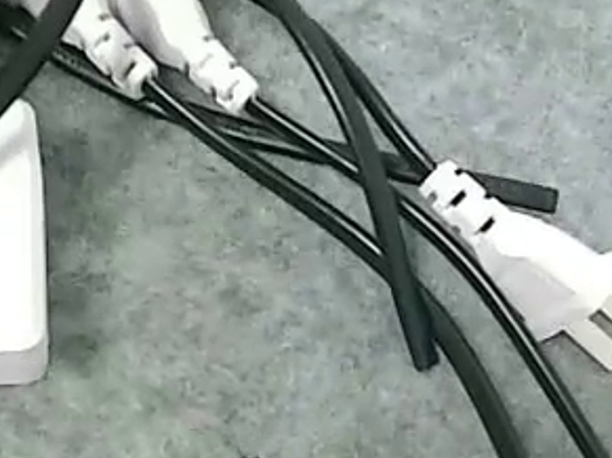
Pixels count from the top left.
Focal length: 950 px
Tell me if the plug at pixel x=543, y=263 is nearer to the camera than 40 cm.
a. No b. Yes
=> b. Yes
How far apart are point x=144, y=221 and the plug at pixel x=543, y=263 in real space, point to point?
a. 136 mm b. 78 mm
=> b. 78 mm
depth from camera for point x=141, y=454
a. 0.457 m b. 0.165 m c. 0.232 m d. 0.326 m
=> b. 0.165 m
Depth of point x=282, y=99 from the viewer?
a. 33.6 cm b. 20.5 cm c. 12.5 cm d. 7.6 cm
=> b. 20.5 cm
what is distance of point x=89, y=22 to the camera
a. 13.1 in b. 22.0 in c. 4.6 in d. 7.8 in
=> d. 7.8 in
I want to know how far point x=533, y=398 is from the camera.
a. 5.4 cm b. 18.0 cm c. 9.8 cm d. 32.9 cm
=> b. 18.0 cm
